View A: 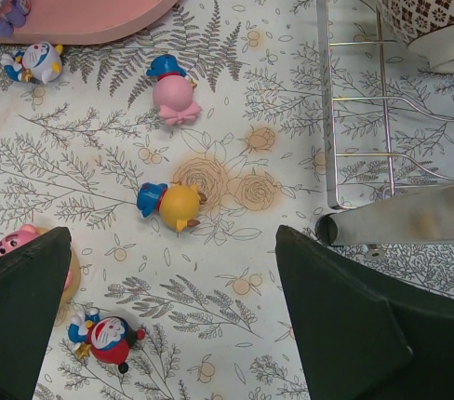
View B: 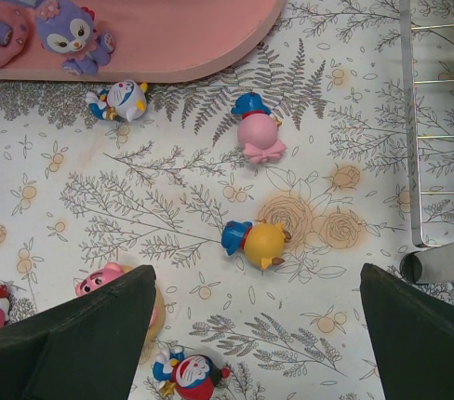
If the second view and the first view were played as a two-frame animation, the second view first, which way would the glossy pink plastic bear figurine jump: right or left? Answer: left
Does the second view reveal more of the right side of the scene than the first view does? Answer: no
